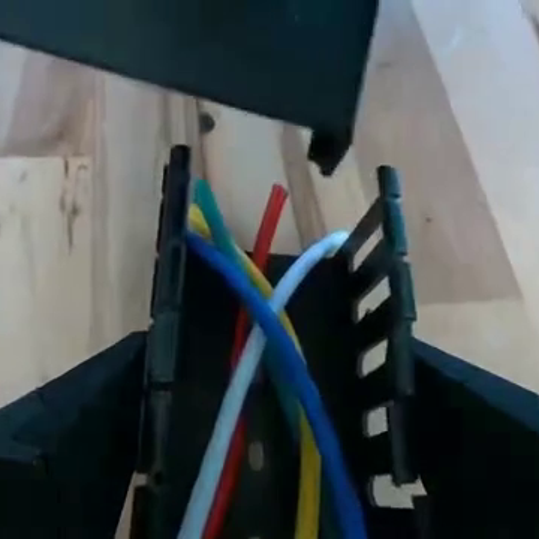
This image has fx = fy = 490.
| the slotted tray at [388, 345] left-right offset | 25 millimetres to the right |
